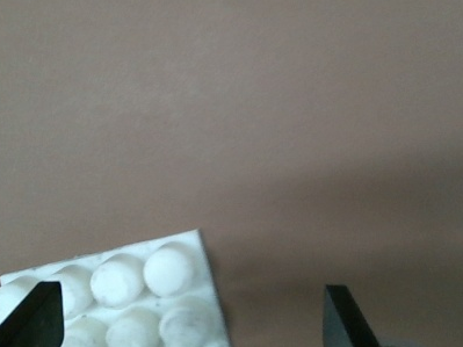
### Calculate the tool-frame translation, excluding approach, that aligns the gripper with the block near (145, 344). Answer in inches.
left by 1.3 inches, down by 2.6 inches

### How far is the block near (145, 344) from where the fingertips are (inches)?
4.2 inches

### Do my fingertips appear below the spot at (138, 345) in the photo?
no

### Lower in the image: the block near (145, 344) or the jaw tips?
the block near (145, 344)

